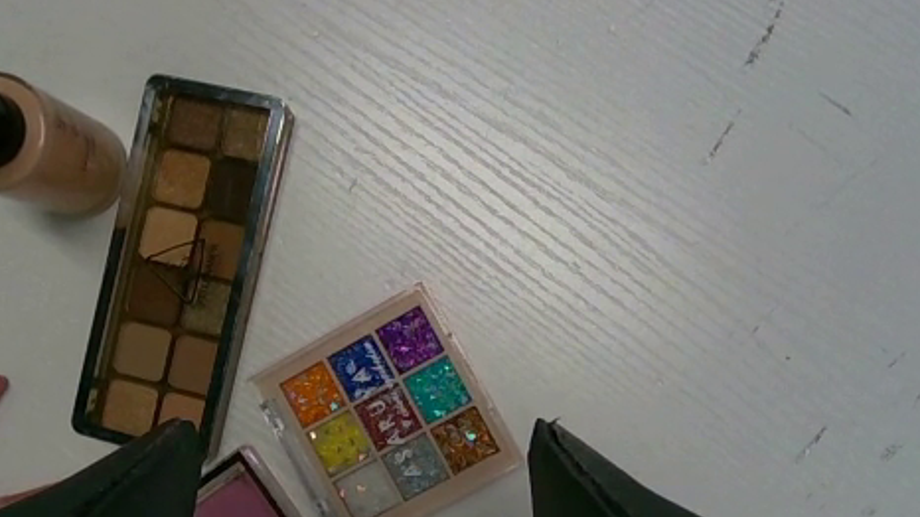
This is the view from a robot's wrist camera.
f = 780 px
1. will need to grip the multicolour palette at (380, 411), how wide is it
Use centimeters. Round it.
It measures about 7 centimeters.
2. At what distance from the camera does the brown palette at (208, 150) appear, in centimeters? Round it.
About 27 centimeters.
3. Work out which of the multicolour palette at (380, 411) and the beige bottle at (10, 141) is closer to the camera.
The beige bottle is closer.
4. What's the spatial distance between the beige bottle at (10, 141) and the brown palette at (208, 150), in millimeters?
It comes to 67 millimeters.
